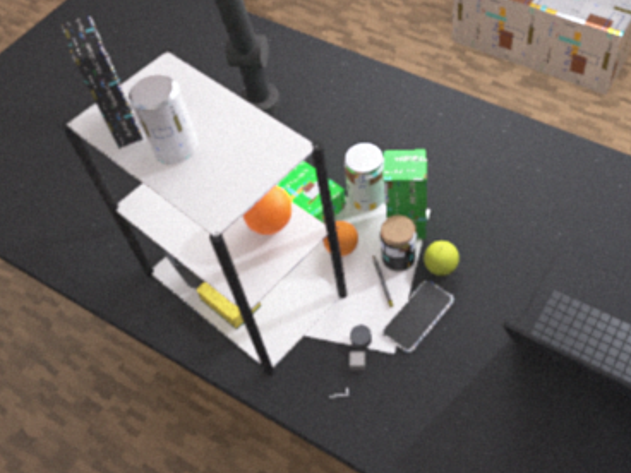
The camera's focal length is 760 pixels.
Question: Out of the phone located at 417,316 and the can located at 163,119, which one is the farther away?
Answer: The phone

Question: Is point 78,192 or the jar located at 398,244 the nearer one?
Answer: The jar located at 398,244

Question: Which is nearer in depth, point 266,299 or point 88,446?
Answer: Point 266,299

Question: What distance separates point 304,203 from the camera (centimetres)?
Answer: Roughly 152 centimeters

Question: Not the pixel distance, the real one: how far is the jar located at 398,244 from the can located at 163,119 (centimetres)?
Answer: Roughly 54 centimeters

